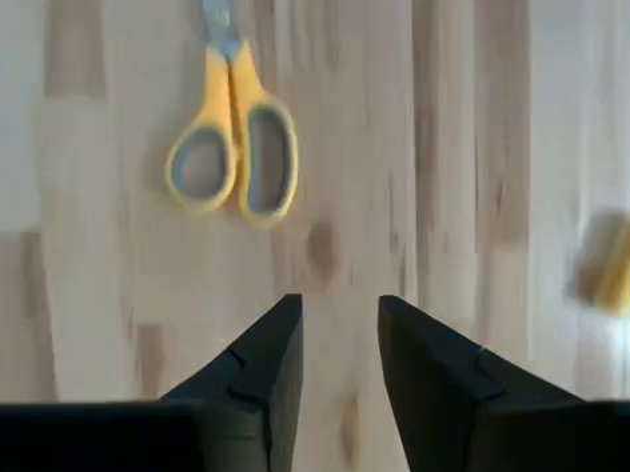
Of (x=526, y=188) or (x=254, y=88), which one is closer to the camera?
(x=254, y=88)

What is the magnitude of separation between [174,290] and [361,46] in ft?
0.602

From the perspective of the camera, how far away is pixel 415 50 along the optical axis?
0.273 meters

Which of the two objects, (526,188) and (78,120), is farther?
(526,188)

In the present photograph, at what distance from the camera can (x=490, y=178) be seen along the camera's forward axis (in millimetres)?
294

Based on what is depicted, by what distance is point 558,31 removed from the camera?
299 millimetres

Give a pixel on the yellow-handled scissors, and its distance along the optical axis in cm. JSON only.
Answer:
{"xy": [231, 144], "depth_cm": 24.7}

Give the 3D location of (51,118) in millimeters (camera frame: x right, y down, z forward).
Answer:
(-139, -62, 223)

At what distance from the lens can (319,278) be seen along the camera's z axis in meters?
0.269

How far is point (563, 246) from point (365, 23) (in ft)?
0.686

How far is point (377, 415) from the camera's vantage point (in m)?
0.287

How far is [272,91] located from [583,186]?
0.233 meters

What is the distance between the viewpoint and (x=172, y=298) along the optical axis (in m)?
0.247

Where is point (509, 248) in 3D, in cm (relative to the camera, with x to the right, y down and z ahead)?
(13.5, 0.9, 30.3)

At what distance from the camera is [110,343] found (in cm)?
23.9

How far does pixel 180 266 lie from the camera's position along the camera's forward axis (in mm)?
246

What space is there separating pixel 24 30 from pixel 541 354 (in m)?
0.382
